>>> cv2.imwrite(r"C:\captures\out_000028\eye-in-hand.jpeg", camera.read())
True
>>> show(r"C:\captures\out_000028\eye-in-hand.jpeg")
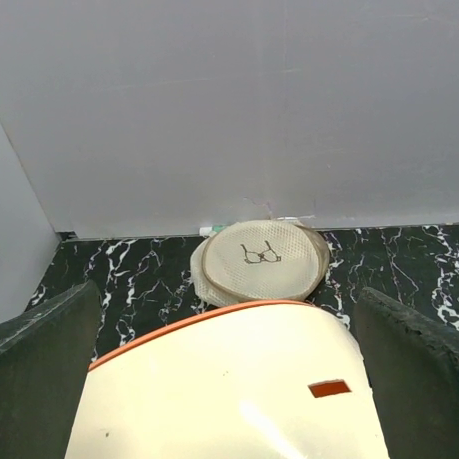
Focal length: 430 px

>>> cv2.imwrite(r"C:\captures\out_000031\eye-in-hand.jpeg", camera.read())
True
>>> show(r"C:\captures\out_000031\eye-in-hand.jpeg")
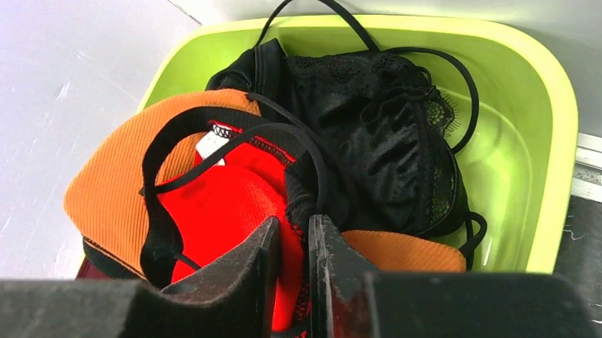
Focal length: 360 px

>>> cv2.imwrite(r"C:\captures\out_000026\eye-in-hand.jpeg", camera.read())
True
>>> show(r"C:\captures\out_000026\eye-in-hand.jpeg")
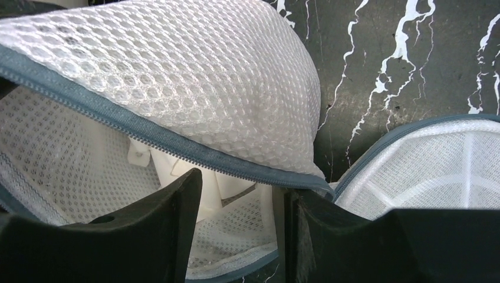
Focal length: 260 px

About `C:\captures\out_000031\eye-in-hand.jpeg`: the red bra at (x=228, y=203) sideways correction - left by 1.3 inches
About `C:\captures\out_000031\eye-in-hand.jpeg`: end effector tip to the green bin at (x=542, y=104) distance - 4.8 inches
